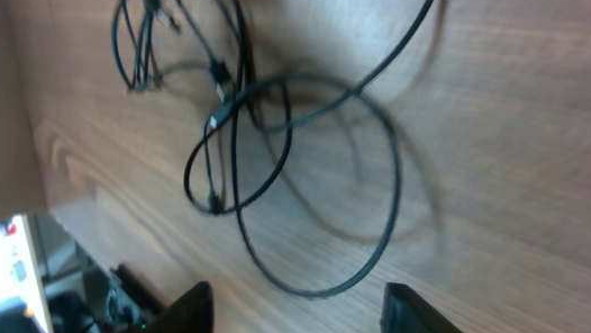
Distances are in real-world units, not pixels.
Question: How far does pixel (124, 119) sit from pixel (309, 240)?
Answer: 30.0 cm.

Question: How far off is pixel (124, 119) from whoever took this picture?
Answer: 44.4 cm.

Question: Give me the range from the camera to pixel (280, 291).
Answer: 30.8 cm.

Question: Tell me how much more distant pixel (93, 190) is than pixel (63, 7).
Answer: 8.0 cm.

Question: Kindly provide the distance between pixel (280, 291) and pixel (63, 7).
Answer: 48.4 cm.

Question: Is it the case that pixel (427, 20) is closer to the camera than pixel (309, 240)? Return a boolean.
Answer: True

